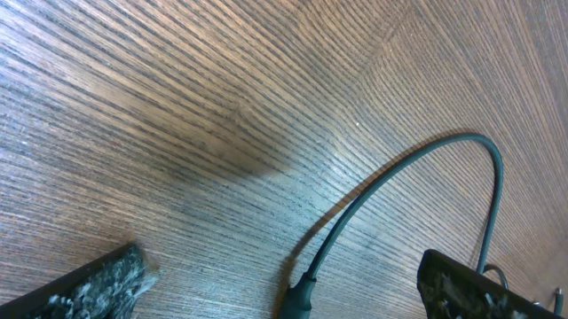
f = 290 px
Is the fingertip distance to the small plug @ (296, 305) shorter than 3 centimeters? Reply YES or NO.
NO

